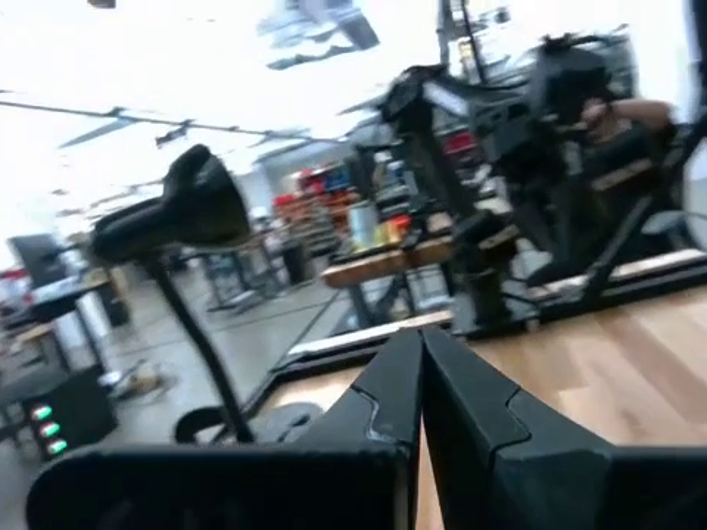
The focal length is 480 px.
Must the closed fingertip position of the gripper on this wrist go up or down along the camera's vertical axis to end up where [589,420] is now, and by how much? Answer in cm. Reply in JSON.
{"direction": "down", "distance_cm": 12.9}

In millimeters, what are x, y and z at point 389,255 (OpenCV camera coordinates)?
(143, -37, 1848)

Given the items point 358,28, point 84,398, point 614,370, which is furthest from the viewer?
point 358,28

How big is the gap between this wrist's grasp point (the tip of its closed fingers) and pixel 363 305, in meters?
1.844

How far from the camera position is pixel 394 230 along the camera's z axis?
218.6 cm

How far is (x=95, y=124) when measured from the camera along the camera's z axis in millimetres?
4788

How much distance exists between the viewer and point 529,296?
72.6 centimetres

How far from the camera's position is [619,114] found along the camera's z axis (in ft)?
1.339

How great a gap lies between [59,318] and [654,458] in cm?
473.3

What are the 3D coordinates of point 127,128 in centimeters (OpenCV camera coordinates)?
(-228.8, -138.5, 498.8)

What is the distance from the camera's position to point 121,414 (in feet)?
12.542

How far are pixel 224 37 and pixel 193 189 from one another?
17.179 feet

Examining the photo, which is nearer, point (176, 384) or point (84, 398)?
point (84, 398)

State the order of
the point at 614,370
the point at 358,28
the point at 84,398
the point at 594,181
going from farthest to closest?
the point at 358,28, the point at 84,398, the point at 614,370, the point at 594,181

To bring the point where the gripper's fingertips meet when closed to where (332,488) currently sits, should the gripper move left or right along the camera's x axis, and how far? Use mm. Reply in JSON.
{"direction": "left", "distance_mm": 19}

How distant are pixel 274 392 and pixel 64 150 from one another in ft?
16.133

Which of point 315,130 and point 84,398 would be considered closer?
point 84,398

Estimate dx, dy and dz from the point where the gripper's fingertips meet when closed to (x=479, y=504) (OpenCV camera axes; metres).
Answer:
(0.000, 0.013, -0.045)

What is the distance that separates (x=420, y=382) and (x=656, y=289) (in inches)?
28.34

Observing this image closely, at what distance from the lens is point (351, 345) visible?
0.838 metres

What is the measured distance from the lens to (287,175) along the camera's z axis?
5.527 metres

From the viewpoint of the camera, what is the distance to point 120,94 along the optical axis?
4.801 meters

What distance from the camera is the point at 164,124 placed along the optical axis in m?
5.140

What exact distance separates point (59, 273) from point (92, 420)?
1.427m

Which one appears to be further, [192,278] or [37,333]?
[192,278]

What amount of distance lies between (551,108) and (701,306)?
36.9 centimetres

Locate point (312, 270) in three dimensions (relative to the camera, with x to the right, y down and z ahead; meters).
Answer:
(-0.487, 0.064, 5.936)
